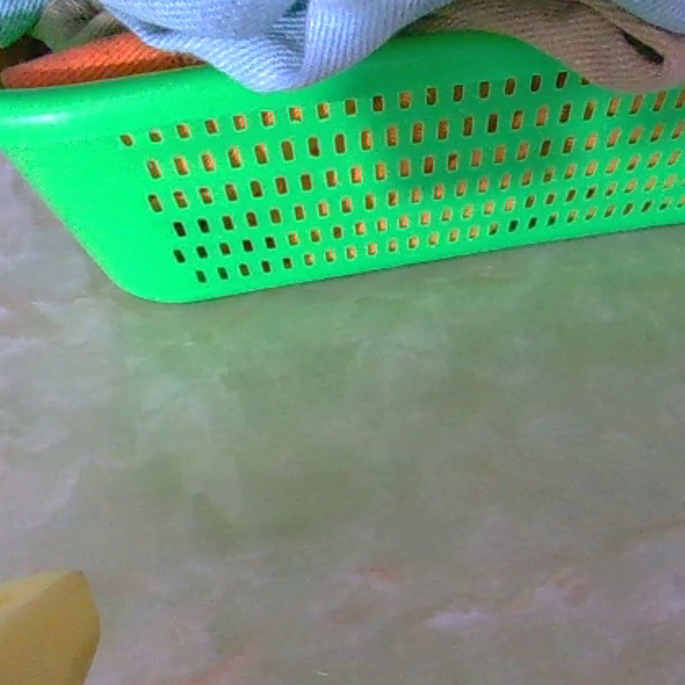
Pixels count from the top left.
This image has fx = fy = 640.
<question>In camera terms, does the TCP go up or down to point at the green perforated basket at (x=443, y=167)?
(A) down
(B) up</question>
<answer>(B) up</answer>
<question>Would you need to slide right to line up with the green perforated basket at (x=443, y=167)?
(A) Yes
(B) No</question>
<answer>(A) Yes</answer>
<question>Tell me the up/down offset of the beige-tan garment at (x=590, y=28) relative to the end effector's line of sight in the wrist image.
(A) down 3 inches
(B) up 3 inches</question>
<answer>(B) up 3 inches</answer>
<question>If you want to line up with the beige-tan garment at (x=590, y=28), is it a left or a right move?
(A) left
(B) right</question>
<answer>(B) right</answer>
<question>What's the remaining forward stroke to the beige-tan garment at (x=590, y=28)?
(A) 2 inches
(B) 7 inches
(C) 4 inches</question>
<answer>(C) 4 inches</answer>
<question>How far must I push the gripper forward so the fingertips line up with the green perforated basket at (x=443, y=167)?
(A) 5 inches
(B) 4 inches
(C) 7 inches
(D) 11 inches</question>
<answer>(A) 5 inches</answer>
